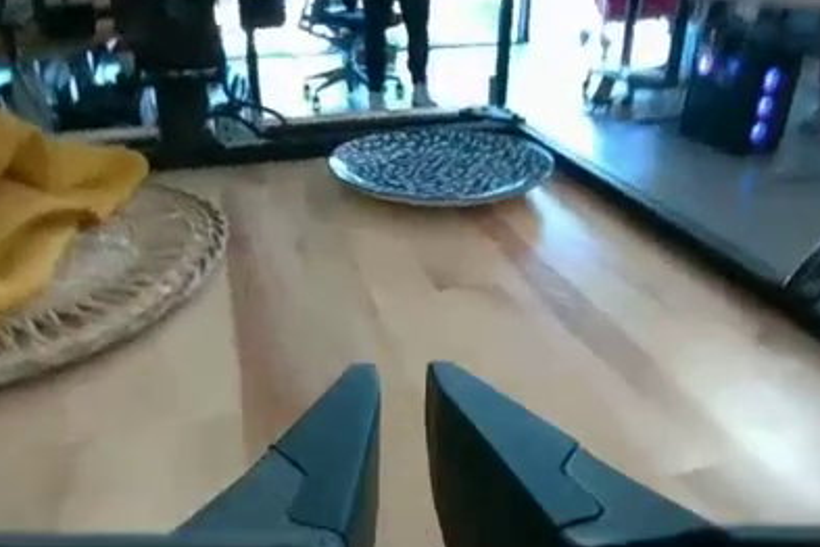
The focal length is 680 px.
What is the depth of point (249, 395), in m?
0.347
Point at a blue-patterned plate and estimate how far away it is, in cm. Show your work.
Pixel: (435, 165)
Edge pixels: (330, 167), (551, 167)
Size in pixels = 551 - 330 = 221 px
Actual size ≈ 21.1 cm
Distance from the camera = focal length * actual size / size in pixels = 680 * 21.1 / 221 = 64.9 cm
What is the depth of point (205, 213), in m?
0.573
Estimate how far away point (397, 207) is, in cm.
58.4
